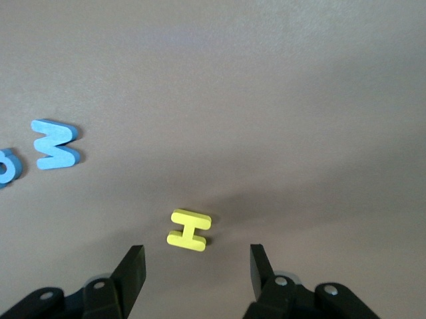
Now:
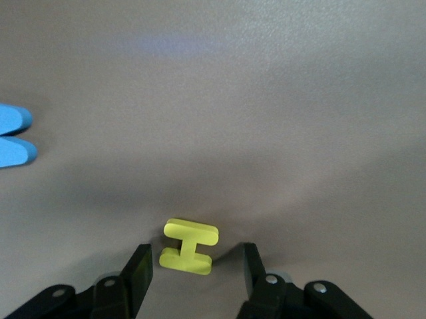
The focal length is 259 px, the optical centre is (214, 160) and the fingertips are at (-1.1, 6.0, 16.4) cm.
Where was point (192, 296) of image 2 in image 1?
[190, 267]
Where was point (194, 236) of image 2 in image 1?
[193, 222]
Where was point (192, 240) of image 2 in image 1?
[192, 225]
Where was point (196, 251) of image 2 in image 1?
[194, 234]
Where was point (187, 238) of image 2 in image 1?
[188, 223]
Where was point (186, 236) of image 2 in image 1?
[187, 222]
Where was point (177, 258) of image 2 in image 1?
[180, 238]
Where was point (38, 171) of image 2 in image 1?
[81, 170]
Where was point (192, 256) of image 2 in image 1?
[191, 237]
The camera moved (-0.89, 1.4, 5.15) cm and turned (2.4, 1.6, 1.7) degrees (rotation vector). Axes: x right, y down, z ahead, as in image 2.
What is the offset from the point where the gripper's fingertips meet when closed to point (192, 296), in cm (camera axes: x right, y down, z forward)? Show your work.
In image 1: (190, 267)
Lens distortion: small
Corrected for the turn = (190, 267) rotated by (-2.4, -1.6, -1.7) degrees = (186, 281)
Shift in y = 281 - 296 = -15 px
Pixels from centre = 281 - 160 = 121 px
Depth = (focal length × move down - pixels from centre × move ahead) / shift = (259 × 1.4 - 121 × 5.15) / (-15) = (362.6 - 623.15) / (-15) = -260.55 / (-15) = 17.4 cm
Right of the camera = (x - centre x) × depth / focal length = (192 - 214) × 17.4 / 259 = -1.5 cm
Down from the camera = (y - centre y) × depth / focal length = (296 - 160) × 17.4 / 259 = 9.1 cm
Offset = (right, down, depth) - fingertips = (-1.5, 9.1, 17.4) - (-1.1, 6.0, 16.4) = (-0.4, 3.1, 1.0) cm
Between the fingers? no
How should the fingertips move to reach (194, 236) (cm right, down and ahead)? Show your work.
In image 1: (193, 222)
Lens distortion: small
Corrected for the turn = (193, 222) rotated by (-2.4, -1.6, -1.7) degrees = (187, 234)
Shift in x = 187 - 194 = -7 px, too small to triangulate
Depth ≈ 14.6 cm
Right of the camera = (x - centre x) × depth / focal length = (194 - 214) × 14.6 / 259 = -1.1 cm
Down from the camera = (y - centre y) × depth / focal length = (236 - 160) × 14.6 / 259 = 4.3 cm
Offset = (right, down, depth) - fingertips = (-1.1, 4.3, 14.6) - (-1.1, 6.0, 16.4) = (0.0, -1.7, -1.8) cm
Between the fingers? no
